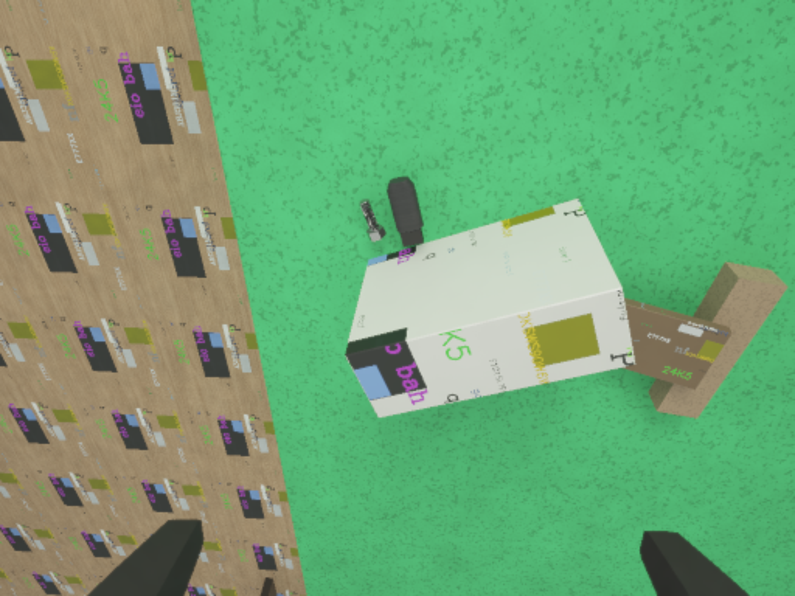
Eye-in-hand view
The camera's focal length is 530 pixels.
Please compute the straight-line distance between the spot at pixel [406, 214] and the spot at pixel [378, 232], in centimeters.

Around 2.7 centimeters.

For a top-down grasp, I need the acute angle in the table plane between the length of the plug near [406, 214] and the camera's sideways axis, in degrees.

Around 77°.

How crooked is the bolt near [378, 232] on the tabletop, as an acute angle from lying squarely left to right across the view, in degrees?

Around 71°.

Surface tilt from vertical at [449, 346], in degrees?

Around 90°.

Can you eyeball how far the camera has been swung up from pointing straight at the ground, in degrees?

Around 34°.

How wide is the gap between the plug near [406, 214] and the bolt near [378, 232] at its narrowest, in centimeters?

Around 0.9 centimeters.

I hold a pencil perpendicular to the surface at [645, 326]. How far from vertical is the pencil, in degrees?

Around 11°.

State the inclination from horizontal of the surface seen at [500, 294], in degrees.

Around 90°.

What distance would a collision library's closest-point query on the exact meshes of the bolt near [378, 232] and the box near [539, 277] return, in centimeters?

Around 1.8 centimeters.

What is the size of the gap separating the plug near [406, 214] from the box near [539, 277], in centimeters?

Around 0.6 centimeters.

